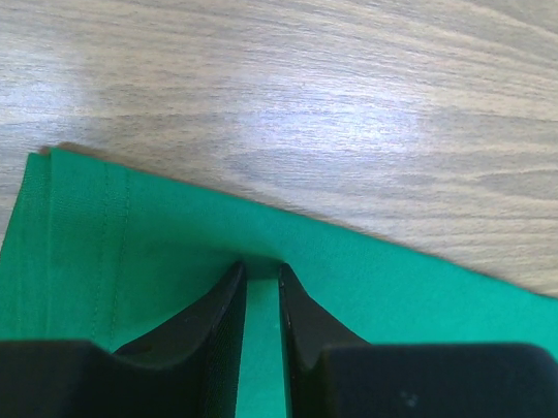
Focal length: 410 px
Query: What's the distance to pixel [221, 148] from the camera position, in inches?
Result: 5.5
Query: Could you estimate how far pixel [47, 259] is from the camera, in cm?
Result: 12.8
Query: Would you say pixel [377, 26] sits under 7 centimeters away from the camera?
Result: nope
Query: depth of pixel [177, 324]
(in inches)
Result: 3.5
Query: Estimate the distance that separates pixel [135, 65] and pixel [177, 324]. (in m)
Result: 0.080
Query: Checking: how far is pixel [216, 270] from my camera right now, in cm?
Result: 14.9
